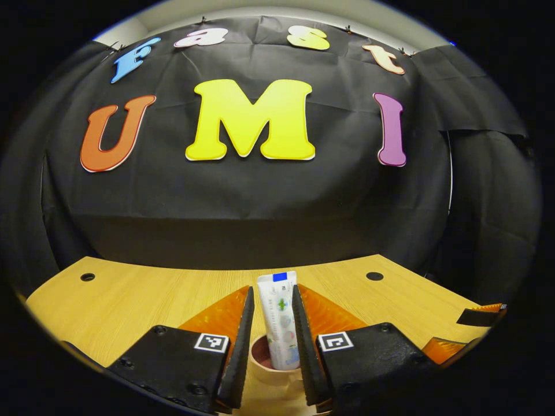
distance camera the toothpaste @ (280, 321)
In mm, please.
115
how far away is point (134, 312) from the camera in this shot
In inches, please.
8.5
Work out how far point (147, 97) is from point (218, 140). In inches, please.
12.6
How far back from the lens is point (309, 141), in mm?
476
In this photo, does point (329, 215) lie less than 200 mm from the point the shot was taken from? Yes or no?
no
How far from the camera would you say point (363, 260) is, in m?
0.520
